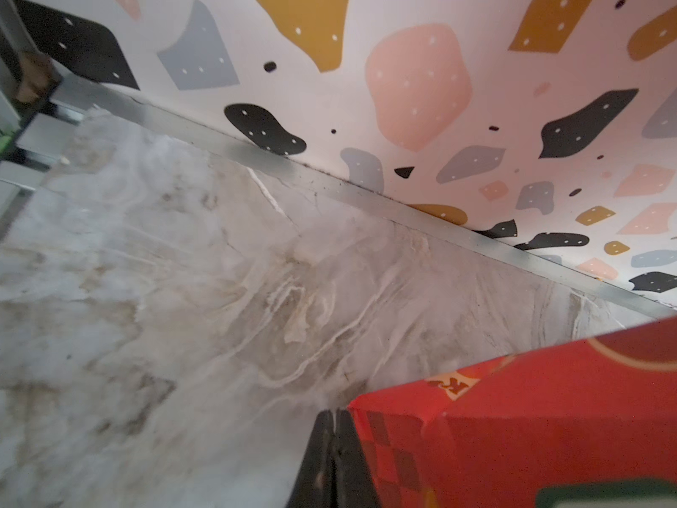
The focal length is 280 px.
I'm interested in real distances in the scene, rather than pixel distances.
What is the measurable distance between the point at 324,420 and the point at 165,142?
5.83 inches

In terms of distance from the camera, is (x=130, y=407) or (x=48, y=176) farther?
(x=48, y=176)

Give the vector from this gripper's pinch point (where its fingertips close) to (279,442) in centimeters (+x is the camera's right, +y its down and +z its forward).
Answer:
(-2.3, 1.8, 2.4)

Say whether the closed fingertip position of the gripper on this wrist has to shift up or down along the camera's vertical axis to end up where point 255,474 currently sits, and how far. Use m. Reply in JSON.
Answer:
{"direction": "down", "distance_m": 0.026}

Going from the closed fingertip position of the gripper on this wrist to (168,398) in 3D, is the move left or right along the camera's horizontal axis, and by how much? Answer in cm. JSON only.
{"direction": "left", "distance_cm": 6.5}

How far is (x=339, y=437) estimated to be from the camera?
0.077m

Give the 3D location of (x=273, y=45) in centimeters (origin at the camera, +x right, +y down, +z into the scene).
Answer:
(-3.1, -9.1, 13.8)

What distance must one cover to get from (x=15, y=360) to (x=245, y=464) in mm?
88

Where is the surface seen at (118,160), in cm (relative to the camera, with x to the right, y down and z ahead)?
(-10.5, -4.1, 13.6)

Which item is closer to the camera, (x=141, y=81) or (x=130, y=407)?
(x=130, y=407)

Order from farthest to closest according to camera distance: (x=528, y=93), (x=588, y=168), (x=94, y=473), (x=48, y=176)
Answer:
(x=588, y=168) > (x=528, y=93) > (x=48, y=176) > (x=94, y=473)

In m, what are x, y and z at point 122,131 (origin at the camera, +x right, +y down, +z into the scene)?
(-0.107, -0.056, 0.143)

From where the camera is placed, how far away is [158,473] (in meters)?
0.097

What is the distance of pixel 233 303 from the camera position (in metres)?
0.130

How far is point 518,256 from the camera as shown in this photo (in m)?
0.249

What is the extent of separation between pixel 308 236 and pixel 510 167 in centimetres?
13.9

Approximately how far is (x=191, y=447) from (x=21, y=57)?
0.626 feet

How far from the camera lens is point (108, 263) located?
0.386ft

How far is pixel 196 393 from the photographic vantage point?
0.111 metres

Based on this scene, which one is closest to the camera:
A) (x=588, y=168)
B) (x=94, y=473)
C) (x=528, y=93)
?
(x=94, y=473)

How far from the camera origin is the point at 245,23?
0.131 meters

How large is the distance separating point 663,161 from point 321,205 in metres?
0.209

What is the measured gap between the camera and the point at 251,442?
0.112m

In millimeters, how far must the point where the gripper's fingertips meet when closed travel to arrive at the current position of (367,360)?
56

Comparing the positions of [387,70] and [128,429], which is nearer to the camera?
[128,429]

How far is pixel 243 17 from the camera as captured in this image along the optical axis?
0.425ft

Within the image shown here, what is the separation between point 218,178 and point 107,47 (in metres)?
0.077
